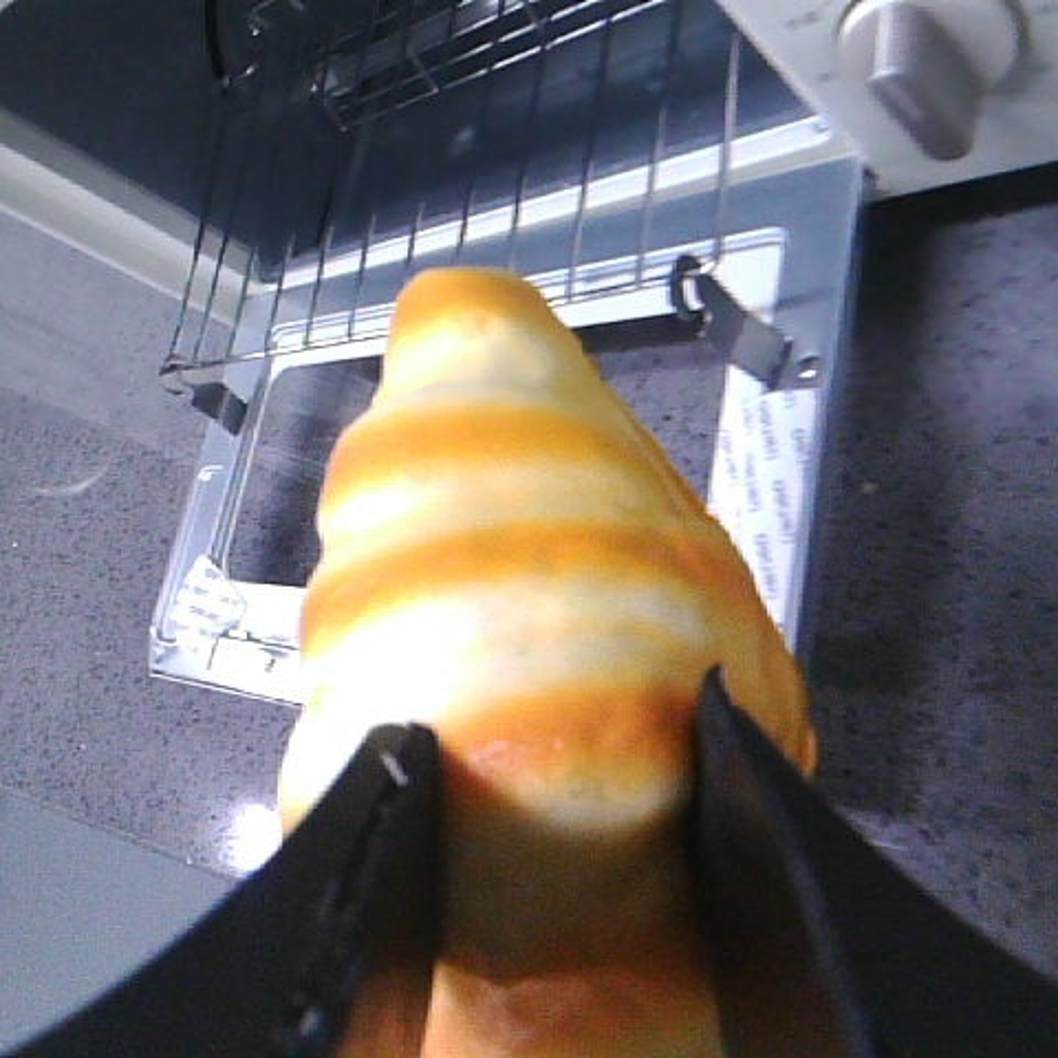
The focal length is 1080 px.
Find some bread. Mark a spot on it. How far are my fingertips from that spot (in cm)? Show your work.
Where the fingertips would meet: at (567, 801), depth ~ 11.7 cm
Bread: at (530, 594), depth ~ 10.2 cm
Ahead = object depth - fingertip depth = 10.2 - 11.7 = -1.5 cm
Right of the fingertips ~ -0.4 cm
Down from the fingertips ~ -2.3 cm
Distance = sqrt(ahead**2 + right**2 + down**2) = sqrt((-1.5)**2 + (-0.4)**2 + (-2.3)**2) = 2.8 cm
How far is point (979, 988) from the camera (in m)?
0.063
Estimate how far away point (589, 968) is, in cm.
9.3
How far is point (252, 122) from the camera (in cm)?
44.6
